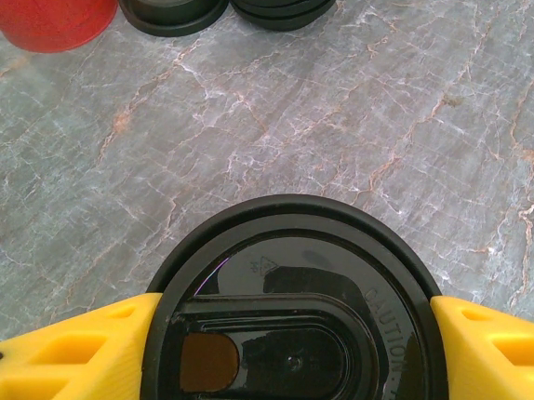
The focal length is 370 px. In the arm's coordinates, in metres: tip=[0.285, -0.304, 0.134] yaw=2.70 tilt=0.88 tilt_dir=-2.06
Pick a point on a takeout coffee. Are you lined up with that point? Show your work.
Takeout coffee: pixel (293, 329)
Where the gripper would land, going straight down: (297, 315)
Error right in the image ≈ -0.001 m
Error up in the image ≈ -0.003 m
Image right, in the arm's axes = (cos(yaw), sin(yaw)) = (cos(2.70), sin(2.70)) = (-0.904, 0.427)
Image up, in the arm's axes = (-sin(yaw), cos(yaw)) = (-0.427, -0.904)
Move = error right × image right + error up × image up = -0.001 × (-0.904, 0.427) + (-0.003) × (-0.427, -0.904) = (0.002, 0.002) m
Goal = tip + move = (0.285, -0.304) + (0.002, 0.002) = (0.287, -0.302) m
Length of the move = √(0.002² + 0.002²) = 0.003 m
Lined up (within 0.02 m)? 0.003 < 0.02, so yes
